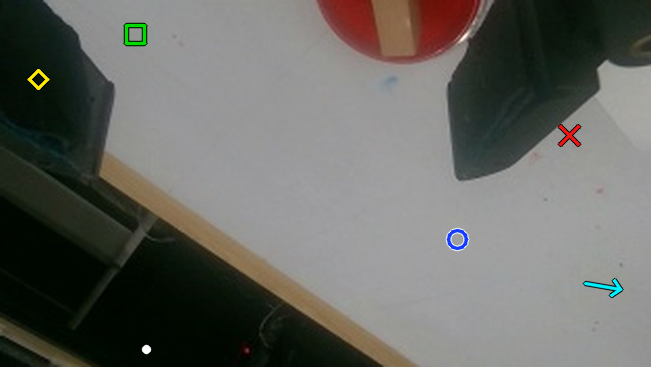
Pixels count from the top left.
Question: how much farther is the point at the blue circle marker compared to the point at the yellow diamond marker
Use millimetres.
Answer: 270 millimeters

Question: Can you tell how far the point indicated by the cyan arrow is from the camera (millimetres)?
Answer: 325 millimeters

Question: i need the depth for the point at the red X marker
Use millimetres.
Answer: 244 millimeters

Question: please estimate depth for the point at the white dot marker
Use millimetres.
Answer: 1576 millimeters

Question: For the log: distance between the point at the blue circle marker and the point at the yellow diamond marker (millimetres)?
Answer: 314 millimeters

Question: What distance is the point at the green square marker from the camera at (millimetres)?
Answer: 292 millimeters

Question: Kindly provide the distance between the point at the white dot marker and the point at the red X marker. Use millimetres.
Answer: 1648 millimeters

